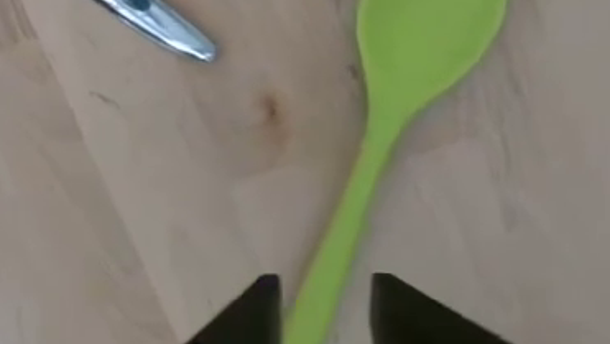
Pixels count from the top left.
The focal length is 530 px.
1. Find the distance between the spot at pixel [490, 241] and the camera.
204 mm
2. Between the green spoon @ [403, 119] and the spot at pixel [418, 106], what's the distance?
6 mm
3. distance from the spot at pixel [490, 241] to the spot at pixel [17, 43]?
193 mm
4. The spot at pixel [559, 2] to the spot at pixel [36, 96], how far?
189 mm
